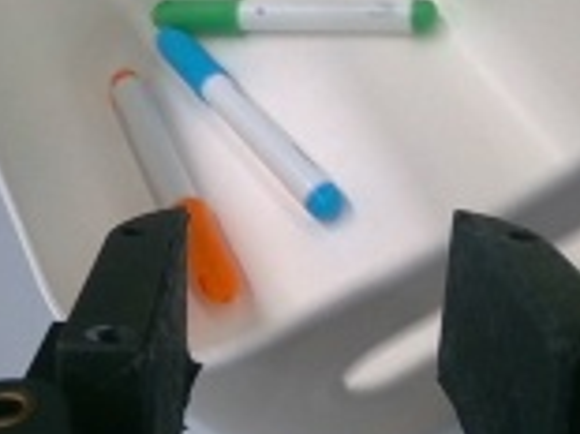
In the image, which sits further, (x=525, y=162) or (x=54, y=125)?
(x=525, y=162)

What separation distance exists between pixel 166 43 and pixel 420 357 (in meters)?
0.220

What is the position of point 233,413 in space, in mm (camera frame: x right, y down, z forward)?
(-13, 45, 188)

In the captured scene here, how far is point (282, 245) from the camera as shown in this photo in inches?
12.89

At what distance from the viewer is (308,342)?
0.543 ft

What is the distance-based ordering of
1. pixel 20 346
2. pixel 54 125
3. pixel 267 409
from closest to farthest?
1. pixel 267 409
2. pixel 54 125
3. pixel 20 346

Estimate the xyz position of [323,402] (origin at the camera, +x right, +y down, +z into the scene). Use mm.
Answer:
(8, 46, 203)

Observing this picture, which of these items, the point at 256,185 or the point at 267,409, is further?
the point at 256,185

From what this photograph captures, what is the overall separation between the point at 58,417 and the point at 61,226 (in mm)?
151

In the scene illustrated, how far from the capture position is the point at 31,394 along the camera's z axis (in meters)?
0.069

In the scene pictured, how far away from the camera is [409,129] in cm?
34.2

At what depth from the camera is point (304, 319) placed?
156 mm

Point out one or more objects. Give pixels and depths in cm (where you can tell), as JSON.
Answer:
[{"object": "green marker", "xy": [297, 13], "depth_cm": 37.0}, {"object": "orange marker", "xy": [174, 188]}, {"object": "blue marker", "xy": [252, 121], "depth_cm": 34.0}]

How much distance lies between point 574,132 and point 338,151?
0.303 ft

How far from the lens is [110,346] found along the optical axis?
0.071 metres

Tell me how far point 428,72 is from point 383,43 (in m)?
0.027

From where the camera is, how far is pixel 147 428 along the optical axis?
0.073 m

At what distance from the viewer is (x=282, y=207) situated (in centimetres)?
33.5
